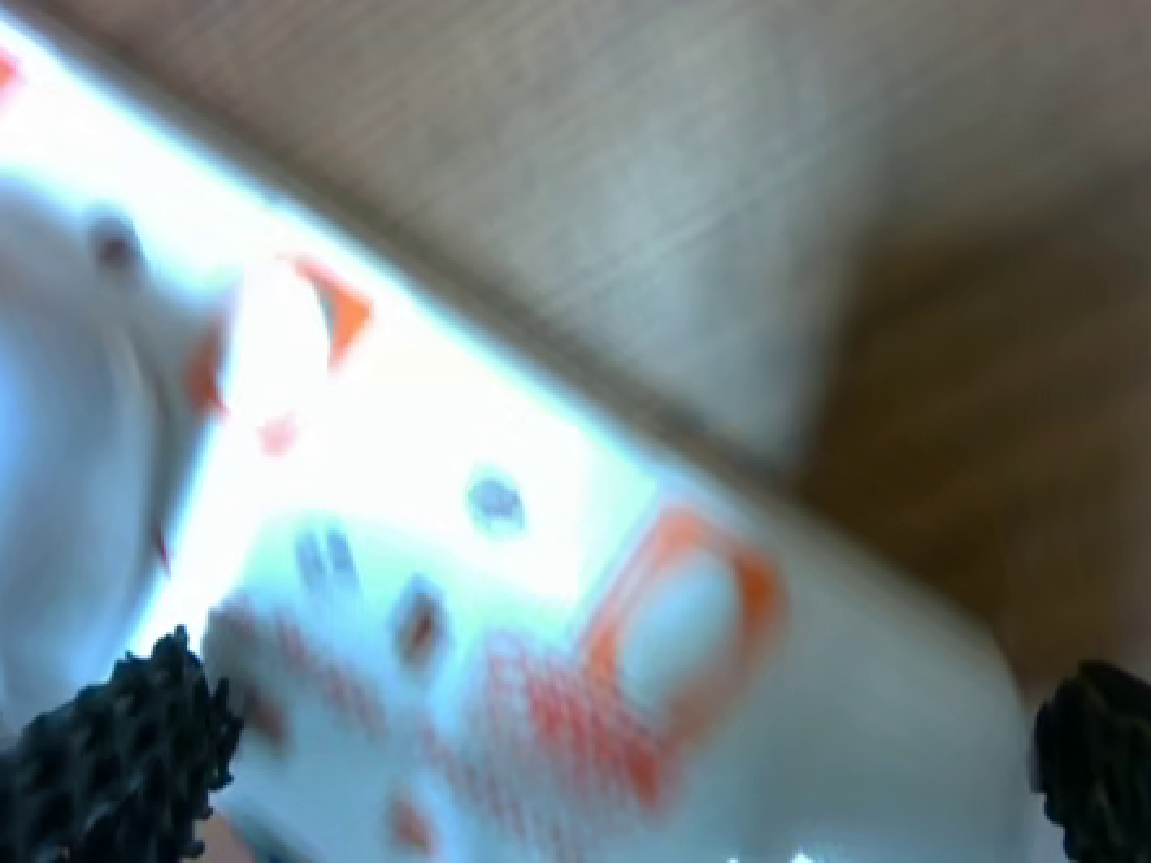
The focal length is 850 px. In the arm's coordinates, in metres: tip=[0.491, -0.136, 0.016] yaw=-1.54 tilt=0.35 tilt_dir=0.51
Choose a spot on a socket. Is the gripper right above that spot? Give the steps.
Socket: pixel (479, 526)
Where the gripper would land: (651, 701)
Error right in the image ≈ -0.017 m
Error up in the image ≈ 0.021 m
Image right, in the arm's axes = (cos(yaw), sin(yaw)) = (cos(-1.54), sin(-1.54)) = (0.031, -1.000)
Image up, in the arm's axes = (-sin(yaw), cos(yaw)) = (1.000, 0.031)
Move = error right · image right + error up · image up = -0.017 · (0.031, -1.000) + 0.021 · (1.000, 0.031) = (0.020, 0.018) m
Goal = tip + move = (0.491, -0.136) + (0.020, 0.018) = (0.511, -0.118) m
Distance to move = √(0.020² + 0.018²) = 0.027 m
Lined up (within 0.02 m)? 0.027 ≥ 0.02, so no
